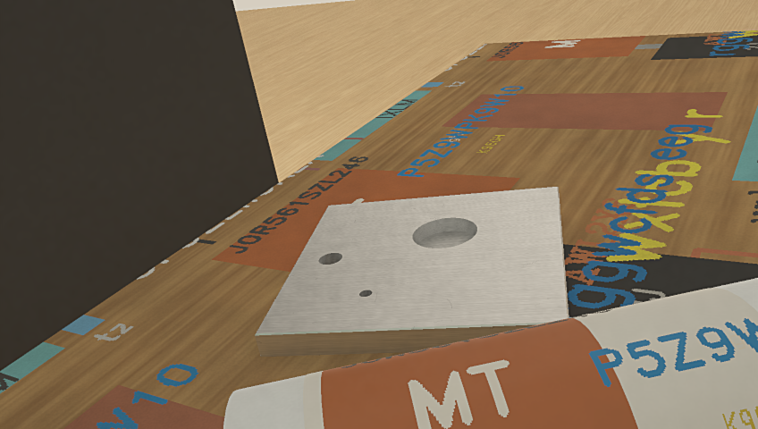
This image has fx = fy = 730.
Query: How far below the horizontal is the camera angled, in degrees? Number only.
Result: 24
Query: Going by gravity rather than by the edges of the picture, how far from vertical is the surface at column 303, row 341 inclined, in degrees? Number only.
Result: 0
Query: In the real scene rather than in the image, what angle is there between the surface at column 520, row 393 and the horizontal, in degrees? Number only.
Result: 17
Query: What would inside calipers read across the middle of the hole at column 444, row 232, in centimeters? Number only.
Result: 2.6
